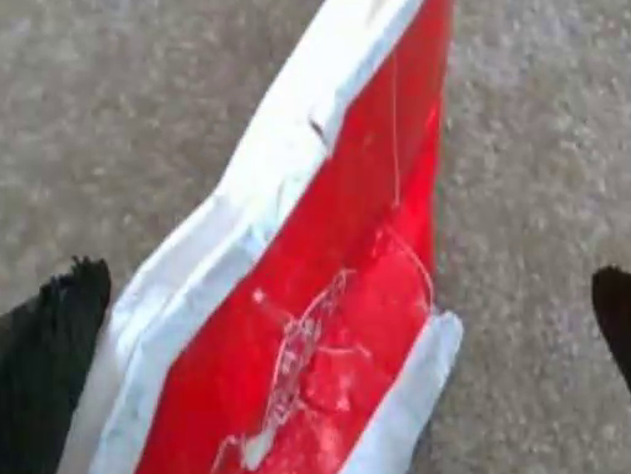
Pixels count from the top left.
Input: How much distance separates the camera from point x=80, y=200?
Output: Point x=80, y=200 sits 21.4 centimeters from the camera.
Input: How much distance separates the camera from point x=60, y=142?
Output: Point x=60, y=142 sits 22.1 centimeters from the camera.
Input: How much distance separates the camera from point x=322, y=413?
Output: Point x=322, y=413 sits 17.1 centimeters from the camera.
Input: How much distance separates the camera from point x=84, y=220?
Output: Point x=84, y=220 sits 21.1 centimeters from the camera.
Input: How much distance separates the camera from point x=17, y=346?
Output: Point x=17, y=346 sits 9.0 centimeters from the camera.
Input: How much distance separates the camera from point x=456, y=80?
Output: Point x=456, y=80 sits 21.9 centimeters from the camera.
